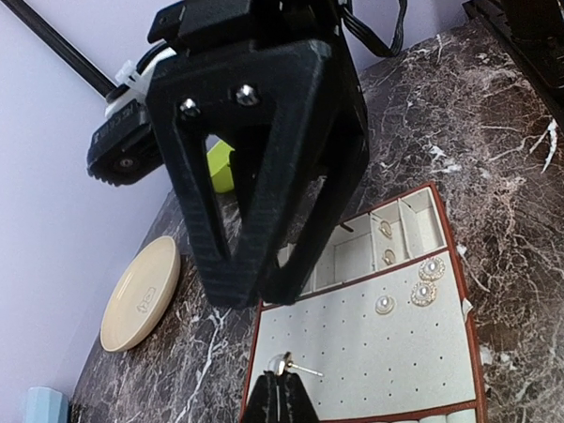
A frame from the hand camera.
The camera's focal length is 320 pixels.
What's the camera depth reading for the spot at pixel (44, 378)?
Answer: 42.3 centimetres
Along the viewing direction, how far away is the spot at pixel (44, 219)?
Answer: 51.8 centimetres
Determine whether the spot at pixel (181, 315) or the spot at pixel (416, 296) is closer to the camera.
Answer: The spot at pixel (416, 296)
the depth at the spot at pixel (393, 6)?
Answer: 40.8 centimetres
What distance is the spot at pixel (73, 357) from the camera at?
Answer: 48.2 centimetres
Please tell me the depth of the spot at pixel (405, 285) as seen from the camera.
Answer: 17.7 centimetres
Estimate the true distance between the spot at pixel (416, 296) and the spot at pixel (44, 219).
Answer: 65.0 centimetres
